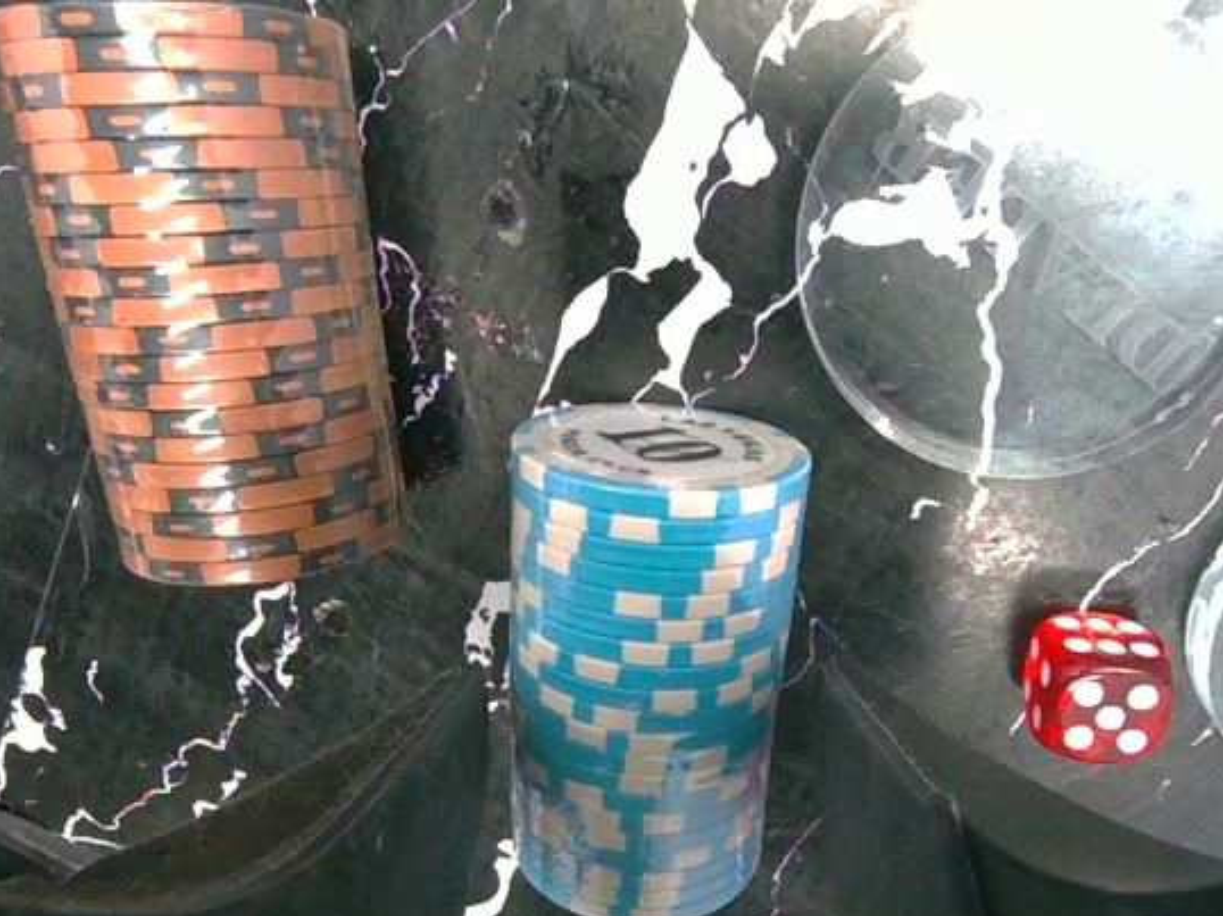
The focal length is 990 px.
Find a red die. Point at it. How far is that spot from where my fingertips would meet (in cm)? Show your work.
Where the fingertips would meet: at (650, 682), depth ≈ 14.9 cm
Red die: at (1099, 692), depth ≈ 14.2 cm
Forward = object depth - fingertip depth = 14.2 - 14.9 = -0.7 cm
Right of the fingertips ≈ 6.5 cm
Down from the fingertips ≈ 0.1 cm
Distance = √(forward² + right² + down²) = √((-0.7)² + 6.5² + 0.1²) = 6.5 cm
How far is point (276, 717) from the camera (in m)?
0.186
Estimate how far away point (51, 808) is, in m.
0.204
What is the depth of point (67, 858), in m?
0.209
